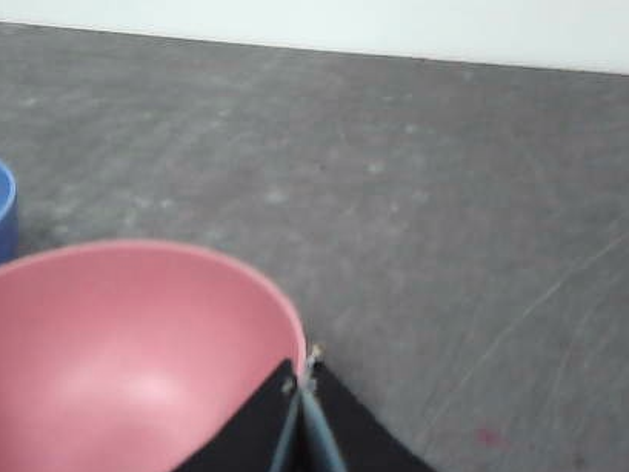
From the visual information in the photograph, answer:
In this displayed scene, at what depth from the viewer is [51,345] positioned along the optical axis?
11.72 inches

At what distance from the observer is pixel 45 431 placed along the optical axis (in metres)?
0.29

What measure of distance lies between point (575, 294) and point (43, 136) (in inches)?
17.18

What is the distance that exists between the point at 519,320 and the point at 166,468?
0.671ft

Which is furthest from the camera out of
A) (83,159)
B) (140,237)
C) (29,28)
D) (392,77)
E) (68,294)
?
(29,28)

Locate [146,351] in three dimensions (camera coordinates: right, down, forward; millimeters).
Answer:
(-75, 51, 307)

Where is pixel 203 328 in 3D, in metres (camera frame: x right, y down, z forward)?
(-0.048, 0.040, 0.301)

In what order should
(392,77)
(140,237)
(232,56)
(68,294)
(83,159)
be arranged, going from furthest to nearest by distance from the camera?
(232,56) → (392,77) → (83,159) → (140,237) → (68,294)

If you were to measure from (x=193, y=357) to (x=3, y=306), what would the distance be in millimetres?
81

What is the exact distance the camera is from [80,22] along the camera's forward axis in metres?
0.86

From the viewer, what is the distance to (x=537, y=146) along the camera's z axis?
0.57m

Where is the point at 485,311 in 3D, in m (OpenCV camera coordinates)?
(0.095, 0.042, 0.388)

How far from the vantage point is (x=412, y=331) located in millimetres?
373

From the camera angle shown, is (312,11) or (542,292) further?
(312,11)

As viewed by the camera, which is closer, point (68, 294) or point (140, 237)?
point (68, 294)

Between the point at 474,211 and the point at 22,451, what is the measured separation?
1.064 ft

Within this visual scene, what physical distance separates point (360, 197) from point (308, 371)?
0.38m

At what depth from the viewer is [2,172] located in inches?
14.38

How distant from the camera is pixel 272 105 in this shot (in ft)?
2.13

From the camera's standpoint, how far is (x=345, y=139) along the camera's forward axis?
0.58 meters

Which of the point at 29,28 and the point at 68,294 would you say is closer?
the point at 68,294

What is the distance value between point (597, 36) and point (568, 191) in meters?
0.30

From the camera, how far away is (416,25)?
768mm
